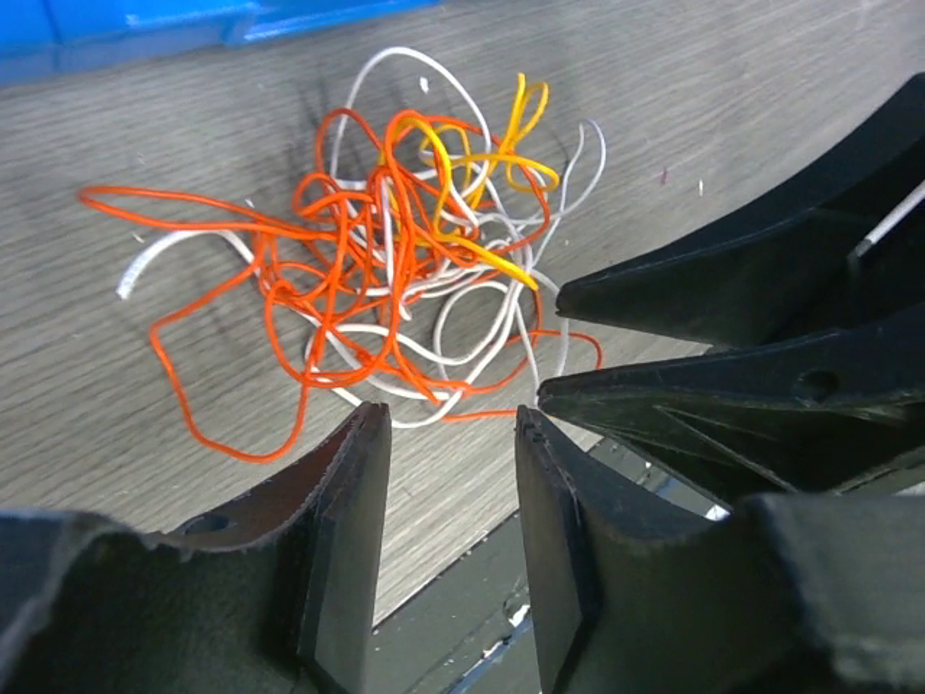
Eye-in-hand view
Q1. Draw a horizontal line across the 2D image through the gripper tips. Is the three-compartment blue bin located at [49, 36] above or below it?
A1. above

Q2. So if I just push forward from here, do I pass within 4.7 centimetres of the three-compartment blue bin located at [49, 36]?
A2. no

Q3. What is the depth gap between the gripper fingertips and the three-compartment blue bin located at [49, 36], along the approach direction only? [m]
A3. 0.03 metres

